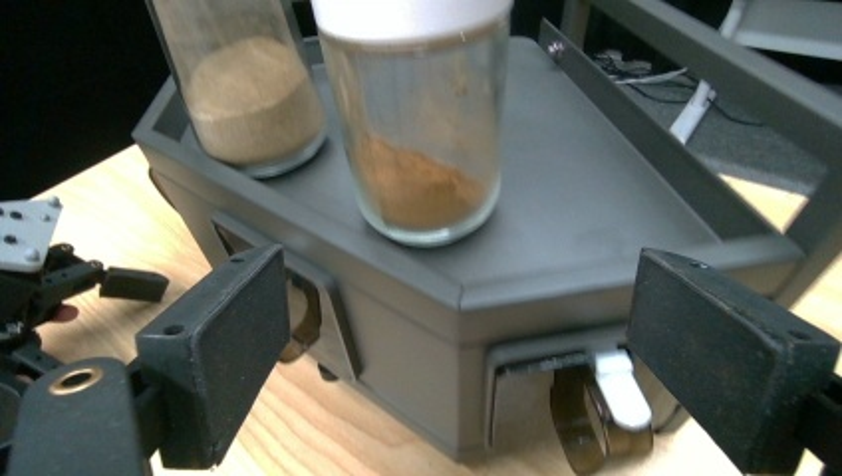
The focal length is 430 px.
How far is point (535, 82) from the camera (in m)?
0.282
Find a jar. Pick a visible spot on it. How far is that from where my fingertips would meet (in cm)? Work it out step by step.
Where the fingertips would meet: pixel (454, 262), depth: about 11.2 cm
Jar: pixel (233, 48), depth: about 18.4 cm
Ahead = object depth - fingertip depth = 18.4 - 11.2 = 7.2 cm
Right of the fingertips: about -8.9 cm
Down from the fingertips: about -8.8 cm
Straight-line distance = sqrt(ahead^2 + right^2 + down^2) = sqrt(7.2^2 + (-8.9)^2 + (-8.8)^2) = 14.4 cm
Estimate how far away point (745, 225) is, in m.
0.164
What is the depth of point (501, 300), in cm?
12.6
